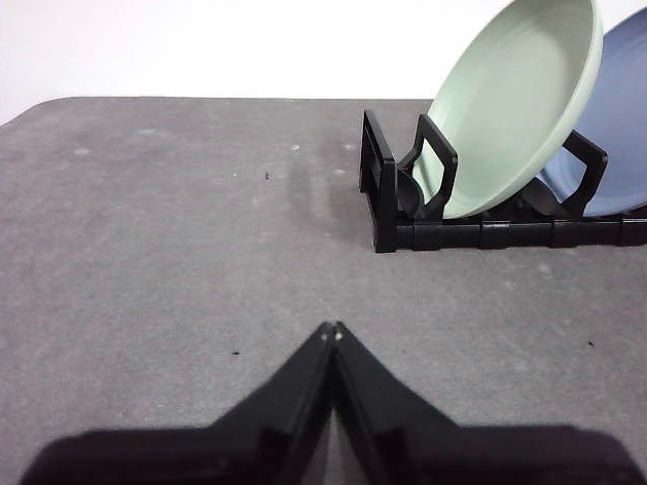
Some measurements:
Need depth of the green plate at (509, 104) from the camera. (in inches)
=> ~15.0 inches.
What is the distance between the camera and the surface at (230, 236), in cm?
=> ~38.3 centimeters.
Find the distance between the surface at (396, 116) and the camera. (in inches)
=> ~25.4 inches.
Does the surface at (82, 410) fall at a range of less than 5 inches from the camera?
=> No.
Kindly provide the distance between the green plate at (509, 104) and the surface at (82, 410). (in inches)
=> ~14.5 inches.
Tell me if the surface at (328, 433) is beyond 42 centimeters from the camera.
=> No.
